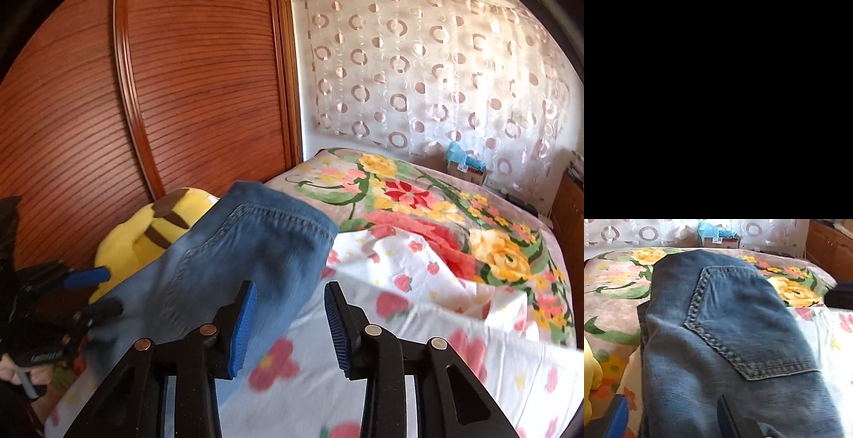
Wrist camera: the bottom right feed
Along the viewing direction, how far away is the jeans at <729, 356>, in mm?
166 millimeters
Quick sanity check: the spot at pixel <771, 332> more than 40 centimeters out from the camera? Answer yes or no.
No
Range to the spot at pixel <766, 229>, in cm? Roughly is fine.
193 centimeters
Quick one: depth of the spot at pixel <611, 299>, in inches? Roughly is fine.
27 inches
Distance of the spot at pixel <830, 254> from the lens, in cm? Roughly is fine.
183 centimeters
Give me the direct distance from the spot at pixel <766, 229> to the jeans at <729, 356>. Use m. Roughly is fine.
2.05 meters
